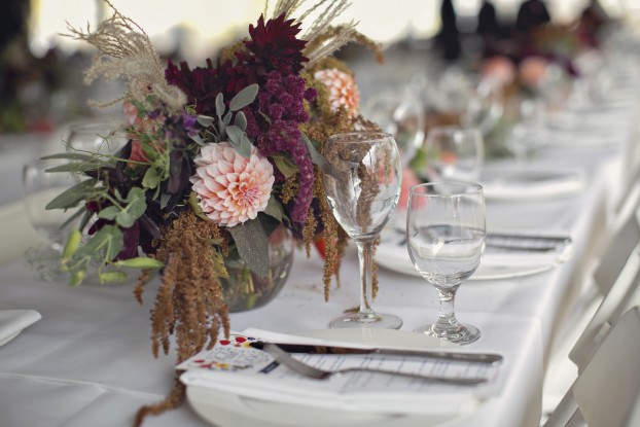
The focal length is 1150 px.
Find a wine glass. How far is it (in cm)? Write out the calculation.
Position in the image: (363, 206)
Edge pixels: (361, 132), (369, 327)
Apparent size = √((369 − 361)² + (327 − 132)²) = 195 px
Real size ≈ 19.9 cm
Distance from the camera = focal length × real size ÷ apparent size = 1150 × 19.9 ÷ 195 = 117.4 cm
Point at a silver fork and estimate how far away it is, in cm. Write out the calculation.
Position in the image: (327, 374)
Edge pixels: (263, 349), (484, 382)
Apparent size = √((484 − 263)² + (382 − 349)²) = 223 px
Real size ≈ 20.5 cm
Distance from the camera = focal length × real size ÷ apparent size = 1150 × 20.5 ÷ 223 = 105.7 cm
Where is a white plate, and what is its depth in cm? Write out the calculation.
Position in the image: (530, 183)
Edge pixels: (480, 183), (584, 182)
Apparent size = √((584 − 480)² + (183 − 182)²) = 104 px
Real size ≈ 16.5 cm
Distance from the camera = focal length × real size ÷ apparent size = 1150 × 16.5 ÷ 104 = 182.5 cm
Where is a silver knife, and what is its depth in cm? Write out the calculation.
Position in the image: (386, 351)
Edge pixels: (252, 345), (501, 359)
Apparent size = √((501 − 252)² + (359 − 345)²) = 249 px
Real size ≈ 22.6 cm
Distance from the camera = focal length × real size ÷ apparent size = 1150 × 22.6 ÷ 249 = 104.4 cm
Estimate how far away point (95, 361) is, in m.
1.166
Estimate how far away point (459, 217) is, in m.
1.143
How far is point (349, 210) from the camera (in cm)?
118.4
